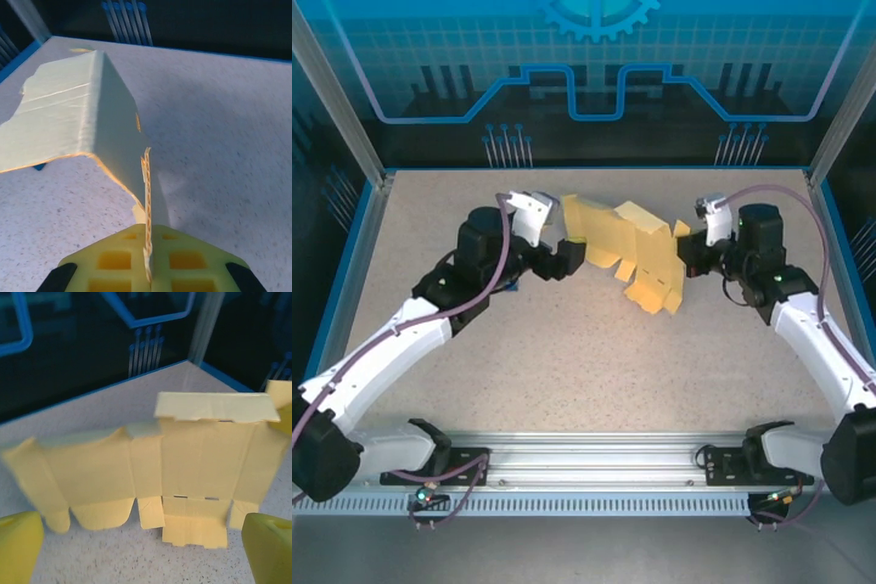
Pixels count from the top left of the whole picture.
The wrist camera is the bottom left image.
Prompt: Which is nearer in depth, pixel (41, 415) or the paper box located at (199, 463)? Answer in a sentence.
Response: Of pixel (41, 415) and the paper box located at (199, 463), the camera is closer to the paper box located at (199, 463).

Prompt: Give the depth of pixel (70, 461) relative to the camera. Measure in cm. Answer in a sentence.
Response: Pixel (70, 461) appears at a camera distance of 26.9 cm.

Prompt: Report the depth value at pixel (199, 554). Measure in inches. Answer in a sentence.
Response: In camera coordinates, pixel (199, 554) has a depth of 14.6 in.

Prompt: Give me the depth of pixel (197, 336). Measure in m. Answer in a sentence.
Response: Pixel (197, 336) has a depth from the camera of 0.791 m.

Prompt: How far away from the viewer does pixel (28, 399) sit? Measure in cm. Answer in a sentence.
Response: The camera is separated from pixel (28, 399) by 54.0 cm.

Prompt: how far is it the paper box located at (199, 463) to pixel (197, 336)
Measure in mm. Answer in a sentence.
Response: Between the paper box located at (199, 463) and pixel (197, 336), the distance is 642 mm.

